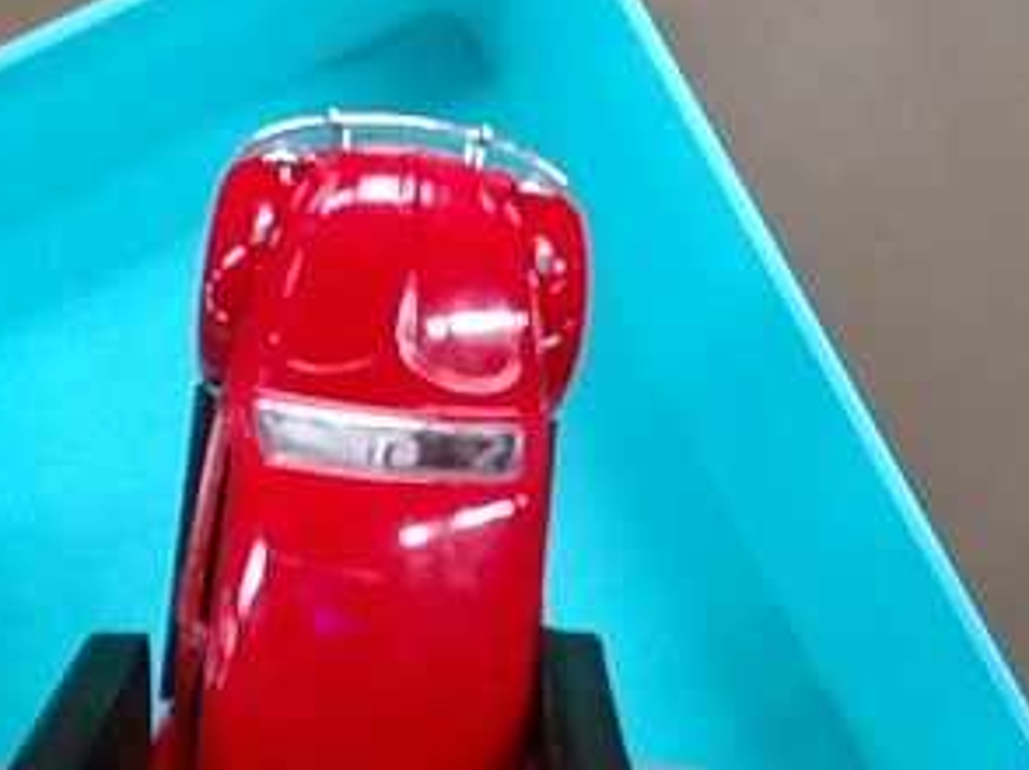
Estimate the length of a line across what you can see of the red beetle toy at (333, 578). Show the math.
Real size ≈ 3.8 cm
Edge pixels: (178, 565), (541, 597)
Apparent size = √((541 - 178)² + (597 - 565)²) = 364 px
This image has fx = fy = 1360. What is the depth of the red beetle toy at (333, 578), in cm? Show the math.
Distance = focal length · real size / apparent size = 1360 · 3.8 / 364 = 14.2 cm
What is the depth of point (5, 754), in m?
0.345
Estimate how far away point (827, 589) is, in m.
0.334
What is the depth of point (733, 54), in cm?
39.3
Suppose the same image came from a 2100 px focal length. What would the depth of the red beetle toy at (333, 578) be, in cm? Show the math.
Distance = focal length · real size / apparent size = 2100 · 3.8 / 364 = 21.9 cm
